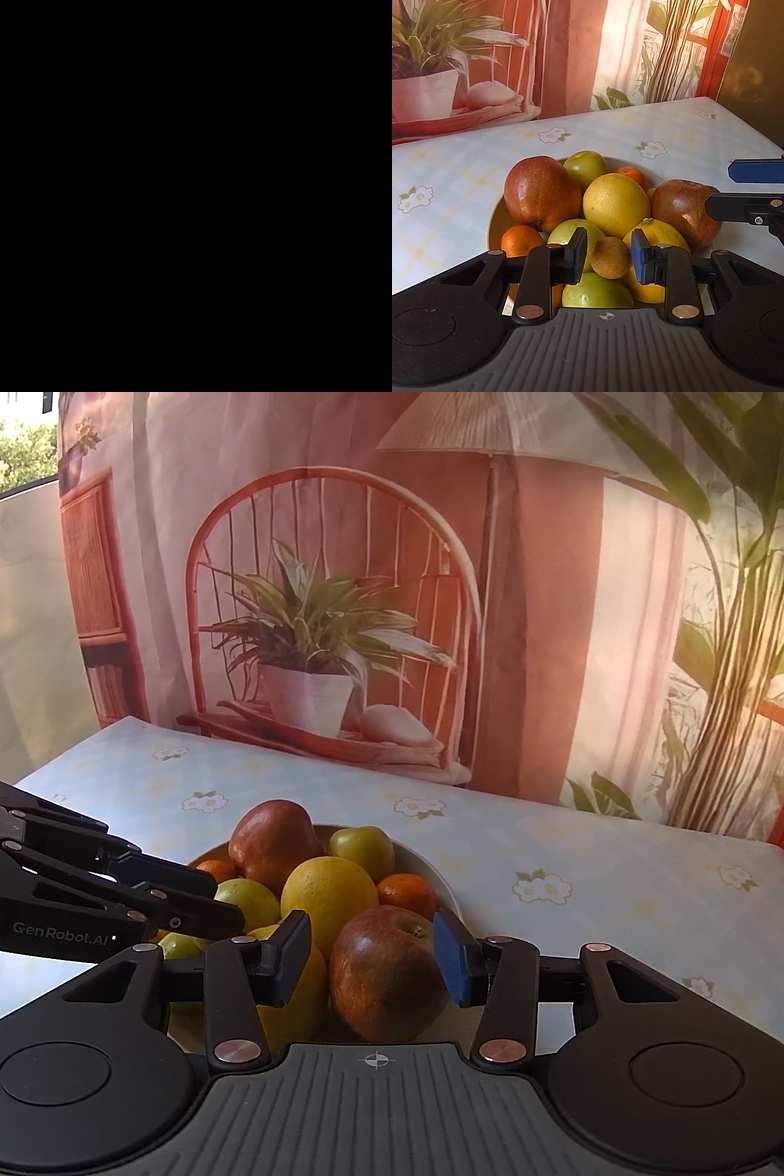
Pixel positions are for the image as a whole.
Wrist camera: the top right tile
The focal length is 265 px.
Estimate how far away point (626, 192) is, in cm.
20.4
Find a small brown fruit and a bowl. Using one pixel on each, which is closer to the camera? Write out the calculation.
Small brown fruit: at (611, 257), depth ≈ 15.6 cm
Bowl: at (496, 221), depth ≈ 20.0 cm
Comparison: 15.6 < 20.0
Answer: small brown fruit
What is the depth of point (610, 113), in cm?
43.2
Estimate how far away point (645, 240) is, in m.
0.130
